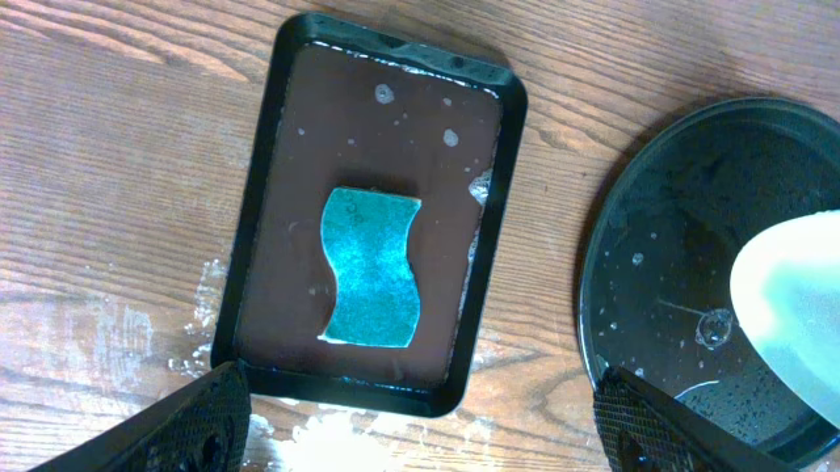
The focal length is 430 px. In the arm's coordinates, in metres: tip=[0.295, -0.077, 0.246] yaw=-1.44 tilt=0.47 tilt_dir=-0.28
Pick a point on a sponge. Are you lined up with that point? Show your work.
Sponge: pixel (374, 269)
Spot straight below the gripper: (359, 269)
Gap right in the picture ≈ 0.012 m
Gap up in the picture ≈ 0.000 m
Picture right, in the arm's axes = (cos(yaw), sin(yaw)) = (cos(-1.44), sin(-1.44)) = (0.130, -0.991)
Picture up, in the arm's axes = (-sin(yaw), cos(yaw)) = (0.991, 0.130)
Move = gap right × picture right + gap up × picture up = 0.012 × (0.130, -0.991) + 0.000 × (0.991, 0.130) = (0.002, -0.012) m
New position = tip + move = (0.295, -0.077) + (0.002, -0.012) = (0.297, -0.089) m
Length of the move = √(0.002² + (-0.012)²) = 0.012 m
Lined up (within 0.02 m)? 0.012 < 0.02, so yes
